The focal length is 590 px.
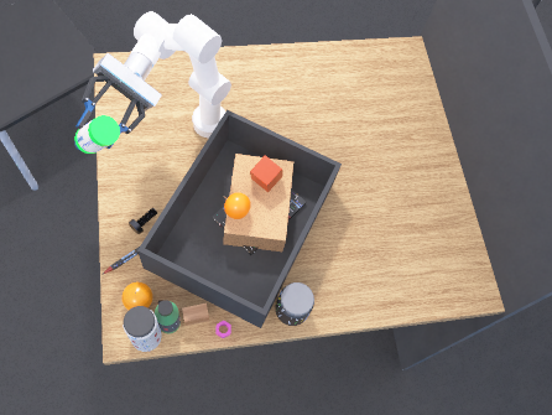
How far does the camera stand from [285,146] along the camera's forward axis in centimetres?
140.2

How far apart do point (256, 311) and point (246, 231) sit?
0.648 feet

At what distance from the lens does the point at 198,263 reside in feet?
4.476

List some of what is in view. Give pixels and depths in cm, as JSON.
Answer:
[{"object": "jar", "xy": [295, 304], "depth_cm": 125.3}, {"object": "cube", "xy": [266, 174], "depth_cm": 132.9}, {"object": "bottle", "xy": [167, 316], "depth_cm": 119.4}]

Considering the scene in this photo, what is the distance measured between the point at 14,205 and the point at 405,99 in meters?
1.519

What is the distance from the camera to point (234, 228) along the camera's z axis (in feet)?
4.354

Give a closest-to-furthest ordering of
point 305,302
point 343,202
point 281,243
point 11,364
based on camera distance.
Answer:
point 305,302, point 281,243, point 343,202, point 11,364

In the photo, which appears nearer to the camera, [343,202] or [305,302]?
[305,302]

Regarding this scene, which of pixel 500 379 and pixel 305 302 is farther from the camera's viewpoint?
pixel 500 379

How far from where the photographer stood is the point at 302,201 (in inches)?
56.77

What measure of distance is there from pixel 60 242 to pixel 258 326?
1187 millimetres

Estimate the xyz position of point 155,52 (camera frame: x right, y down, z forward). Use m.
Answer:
(-0.243, -0.311, 1.192)

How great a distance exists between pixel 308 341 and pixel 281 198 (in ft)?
3.094

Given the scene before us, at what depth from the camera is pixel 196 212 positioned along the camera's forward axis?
1.414 metres

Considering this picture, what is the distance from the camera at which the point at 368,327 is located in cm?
134.7

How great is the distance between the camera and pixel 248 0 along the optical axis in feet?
9.103

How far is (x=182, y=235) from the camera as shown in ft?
4.551

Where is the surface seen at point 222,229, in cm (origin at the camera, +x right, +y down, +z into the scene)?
(-12.7, 5.3, 140.3)
